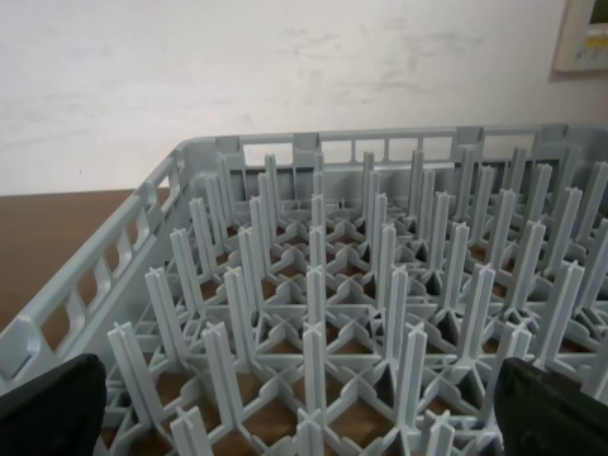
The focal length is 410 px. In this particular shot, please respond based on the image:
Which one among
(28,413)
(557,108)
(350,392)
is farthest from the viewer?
(557,108)

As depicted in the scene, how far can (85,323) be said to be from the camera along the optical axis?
0.897ft

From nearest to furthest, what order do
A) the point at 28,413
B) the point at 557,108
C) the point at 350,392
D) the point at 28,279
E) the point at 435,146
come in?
the point at 28,413, the point at 350,392, the point at 28,279, the point at 435,146, the point at 557,108

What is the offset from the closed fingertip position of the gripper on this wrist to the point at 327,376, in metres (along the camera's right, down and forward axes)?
(0.018, 0.071, 0.197)

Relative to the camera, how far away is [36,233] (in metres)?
0.524

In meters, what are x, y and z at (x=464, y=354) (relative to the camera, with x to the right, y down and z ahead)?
(0.112, 0.088, 0.288)

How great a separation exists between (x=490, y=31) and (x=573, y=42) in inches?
4.07

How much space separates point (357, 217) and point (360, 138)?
0.097 meters

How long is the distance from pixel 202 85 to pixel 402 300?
0.428m

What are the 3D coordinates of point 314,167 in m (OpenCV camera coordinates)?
(0.013, -0.073, 0.498)

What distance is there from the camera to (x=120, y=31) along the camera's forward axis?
525 mm

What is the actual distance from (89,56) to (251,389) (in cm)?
49.3

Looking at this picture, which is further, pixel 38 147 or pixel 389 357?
pixel 38 147

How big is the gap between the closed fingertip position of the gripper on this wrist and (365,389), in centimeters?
19.8

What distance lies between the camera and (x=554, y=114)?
1.892ft

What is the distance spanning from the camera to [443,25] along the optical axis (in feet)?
1.710

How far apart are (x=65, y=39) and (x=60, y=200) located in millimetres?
228

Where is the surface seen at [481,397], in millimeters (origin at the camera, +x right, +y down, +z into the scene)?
(113, 107, 261)

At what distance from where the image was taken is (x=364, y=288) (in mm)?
370

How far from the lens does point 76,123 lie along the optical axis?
58.4cm

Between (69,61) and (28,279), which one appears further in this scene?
(69,61)

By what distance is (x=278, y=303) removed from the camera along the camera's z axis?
0.357 m

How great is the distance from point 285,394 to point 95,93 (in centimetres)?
50.0

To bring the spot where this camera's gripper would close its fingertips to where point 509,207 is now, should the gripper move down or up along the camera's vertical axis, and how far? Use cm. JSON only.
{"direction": "up", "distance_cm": 5.2}

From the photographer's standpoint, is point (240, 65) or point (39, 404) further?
point (240, 65)

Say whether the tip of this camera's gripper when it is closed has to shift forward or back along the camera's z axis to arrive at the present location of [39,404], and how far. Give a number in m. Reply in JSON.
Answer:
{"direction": "back", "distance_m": 0.023}

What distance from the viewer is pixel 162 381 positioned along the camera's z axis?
29.5 cm
